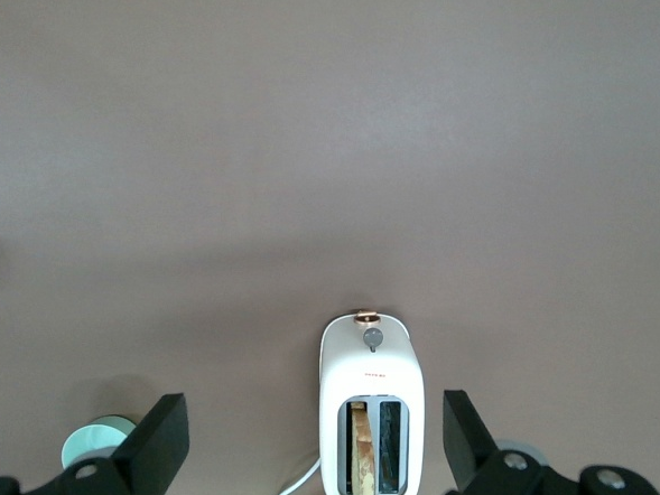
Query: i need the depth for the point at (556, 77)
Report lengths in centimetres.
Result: around 60.4 cm
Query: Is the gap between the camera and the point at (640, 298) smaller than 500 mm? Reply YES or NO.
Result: NO
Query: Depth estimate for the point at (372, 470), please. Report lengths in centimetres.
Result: around 51.9 cm
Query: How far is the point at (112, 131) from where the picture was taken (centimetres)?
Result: around 64.4 cm
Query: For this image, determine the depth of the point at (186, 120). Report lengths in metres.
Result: around 0.637 m
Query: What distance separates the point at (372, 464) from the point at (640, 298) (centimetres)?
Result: around 49.0 cm
